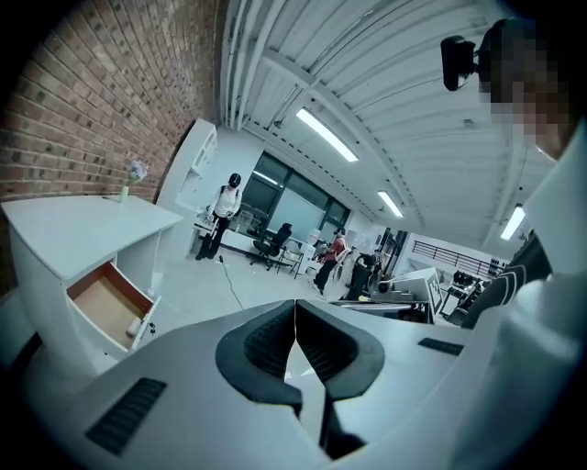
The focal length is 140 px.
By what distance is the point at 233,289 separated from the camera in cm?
175.1

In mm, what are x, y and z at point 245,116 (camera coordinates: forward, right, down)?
(2497, -1112, -2658)

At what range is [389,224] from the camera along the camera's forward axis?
428.3 cm

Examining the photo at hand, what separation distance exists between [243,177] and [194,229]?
174.6 cm

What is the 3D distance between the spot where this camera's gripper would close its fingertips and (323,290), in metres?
3.523

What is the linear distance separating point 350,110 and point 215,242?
3.091 metres

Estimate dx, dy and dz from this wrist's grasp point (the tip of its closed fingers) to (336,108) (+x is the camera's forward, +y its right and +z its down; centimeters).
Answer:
(133.6, 55.4, -172.1)

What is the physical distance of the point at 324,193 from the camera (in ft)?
14.635

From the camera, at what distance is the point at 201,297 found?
1.288 m

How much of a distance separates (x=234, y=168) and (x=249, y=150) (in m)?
0.587

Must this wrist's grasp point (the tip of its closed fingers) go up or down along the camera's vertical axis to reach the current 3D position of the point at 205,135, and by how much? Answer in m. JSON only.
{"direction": "up", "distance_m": 1.382}

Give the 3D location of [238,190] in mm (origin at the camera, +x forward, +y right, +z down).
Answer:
(2180, -931, -713)

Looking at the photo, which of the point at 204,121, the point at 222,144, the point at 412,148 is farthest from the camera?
the point at 222,144

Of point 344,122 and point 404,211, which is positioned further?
point 404,211

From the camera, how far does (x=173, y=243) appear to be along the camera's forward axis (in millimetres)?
1588

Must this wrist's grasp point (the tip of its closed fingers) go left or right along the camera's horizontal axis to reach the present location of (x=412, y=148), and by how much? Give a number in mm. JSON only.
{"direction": "right", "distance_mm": 1867}

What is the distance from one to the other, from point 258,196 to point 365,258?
117.26 inches

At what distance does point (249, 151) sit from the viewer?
2.915 meters

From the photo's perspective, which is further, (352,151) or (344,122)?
(352,151)

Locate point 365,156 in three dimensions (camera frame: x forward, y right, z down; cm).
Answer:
(239.8, 143.2, -153.8)

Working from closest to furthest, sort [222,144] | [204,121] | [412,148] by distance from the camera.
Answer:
1. [204,121]
2. [412,148]
3. [222,144]

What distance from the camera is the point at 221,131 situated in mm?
2526

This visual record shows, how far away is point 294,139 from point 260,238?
2678 millimetres

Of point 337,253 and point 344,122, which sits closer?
point 344,122

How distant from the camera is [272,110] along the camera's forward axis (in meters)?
2.178

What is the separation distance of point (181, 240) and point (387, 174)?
144.78 inches

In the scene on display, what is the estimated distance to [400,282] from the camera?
6.95 inches
